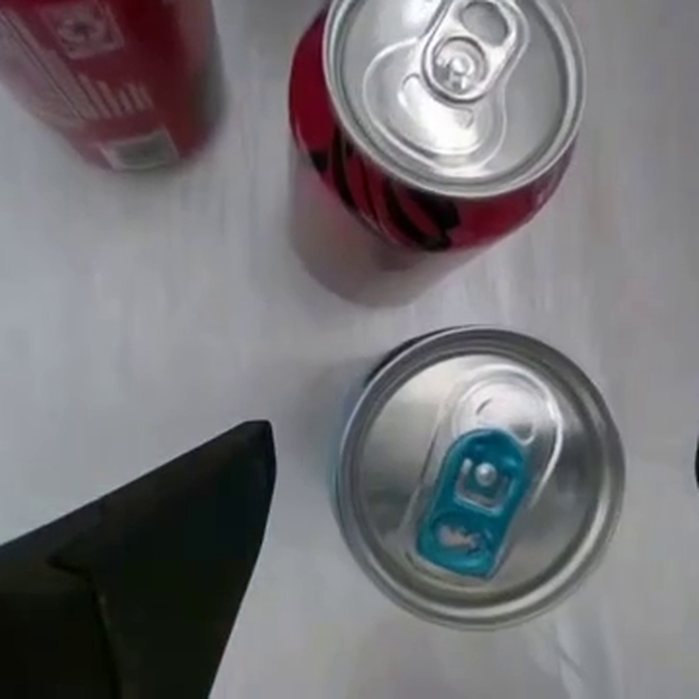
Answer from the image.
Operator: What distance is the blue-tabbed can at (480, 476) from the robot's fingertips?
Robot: 0.9 cm.
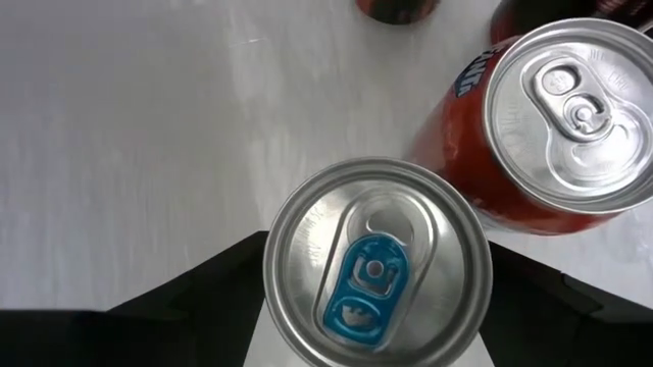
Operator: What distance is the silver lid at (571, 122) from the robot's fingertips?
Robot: 7.0 cm.
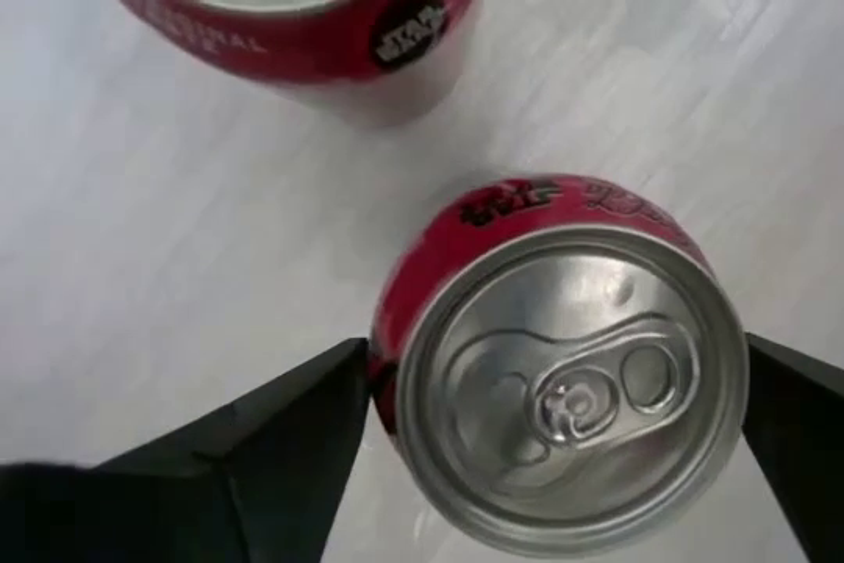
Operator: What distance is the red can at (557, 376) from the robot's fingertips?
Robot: 2.4 cm.
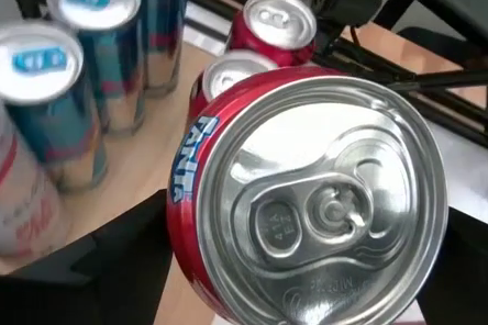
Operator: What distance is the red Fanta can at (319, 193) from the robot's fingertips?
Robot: 4.0 cm.
